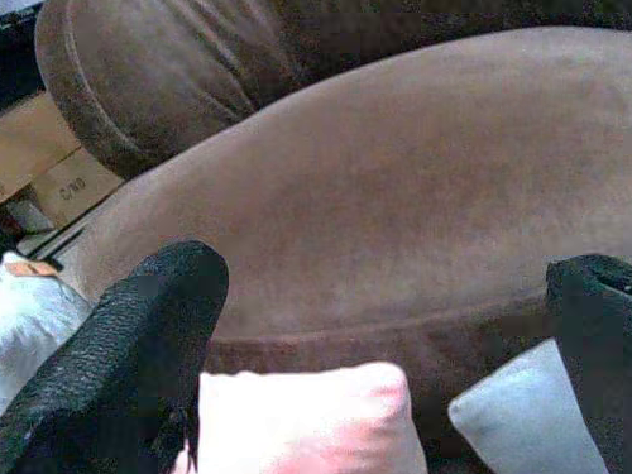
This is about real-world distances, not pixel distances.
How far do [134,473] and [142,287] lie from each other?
2.6 cm

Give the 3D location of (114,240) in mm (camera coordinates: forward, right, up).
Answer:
(501, -192, -4)

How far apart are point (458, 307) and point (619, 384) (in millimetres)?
223

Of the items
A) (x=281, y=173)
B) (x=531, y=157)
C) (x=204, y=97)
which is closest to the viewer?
(x=531, y=157)

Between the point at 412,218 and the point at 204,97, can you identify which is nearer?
the point at 412,218

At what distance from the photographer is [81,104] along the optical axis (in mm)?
648

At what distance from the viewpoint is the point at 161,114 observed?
0.69m

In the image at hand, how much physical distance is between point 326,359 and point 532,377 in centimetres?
12.2

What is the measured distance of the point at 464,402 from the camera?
0.29 metres

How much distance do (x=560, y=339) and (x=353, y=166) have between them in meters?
0.33

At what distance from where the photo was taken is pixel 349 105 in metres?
0.52

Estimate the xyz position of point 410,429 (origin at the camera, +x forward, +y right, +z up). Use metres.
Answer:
(0.275, 0.051, -0.104)

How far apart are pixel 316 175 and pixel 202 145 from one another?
0.23 meters

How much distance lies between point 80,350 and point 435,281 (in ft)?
0.85

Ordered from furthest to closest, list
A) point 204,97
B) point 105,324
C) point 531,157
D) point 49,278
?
point 204,97 > point 49,278 > point 531,157 > point 105,324

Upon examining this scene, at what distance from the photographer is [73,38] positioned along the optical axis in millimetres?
637

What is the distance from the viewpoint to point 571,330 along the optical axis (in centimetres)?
9.0

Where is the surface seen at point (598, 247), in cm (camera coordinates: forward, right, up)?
(27.9, 15.8, -0.6)

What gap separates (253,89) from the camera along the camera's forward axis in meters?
0.75

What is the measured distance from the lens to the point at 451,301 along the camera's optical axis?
296 millimetres

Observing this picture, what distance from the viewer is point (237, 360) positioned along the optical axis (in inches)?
13.94

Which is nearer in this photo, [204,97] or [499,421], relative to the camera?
[499,421]
